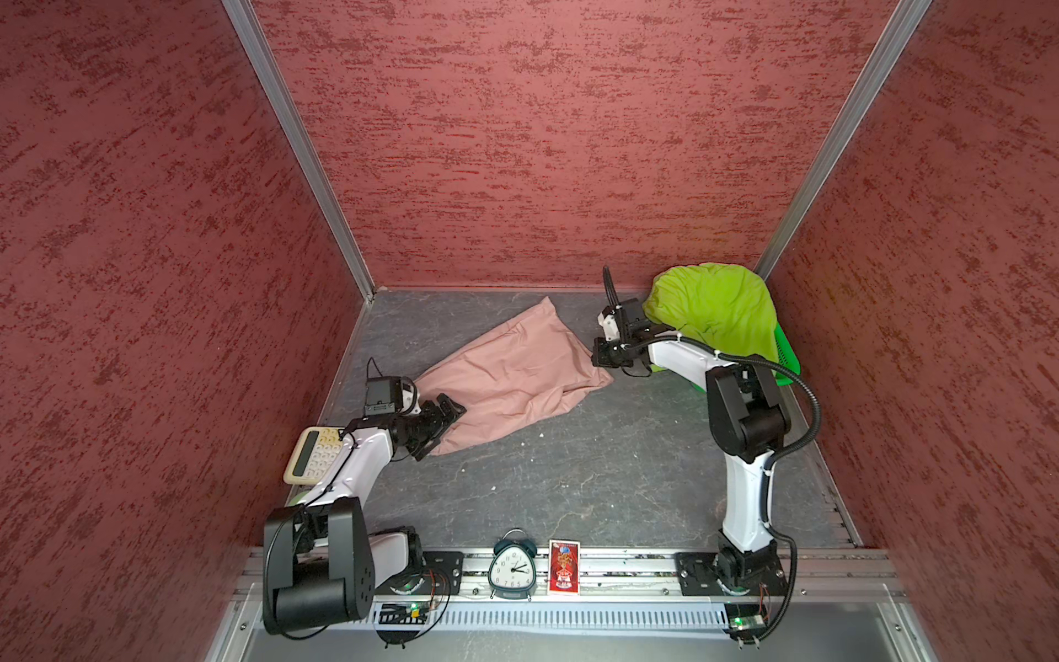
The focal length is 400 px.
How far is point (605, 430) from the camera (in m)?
0.950
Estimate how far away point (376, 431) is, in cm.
60.4
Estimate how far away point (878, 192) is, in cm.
80.4
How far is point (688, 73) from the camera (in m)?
0.797
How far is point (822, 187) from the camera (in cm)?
96.5
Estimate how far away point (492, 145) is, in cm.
90.9
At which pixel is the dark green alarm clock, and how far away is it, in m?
(513, 566), 0.726 m
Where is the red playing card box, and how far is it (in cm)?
(563, 573), 74.1 cm
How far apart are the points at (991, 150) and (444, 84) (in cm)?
93.1
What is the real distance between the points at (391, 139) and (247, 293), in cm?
44.7
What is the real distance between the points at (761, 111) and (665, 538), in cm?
91.8
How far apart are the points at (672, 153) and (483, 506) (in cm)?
88.8
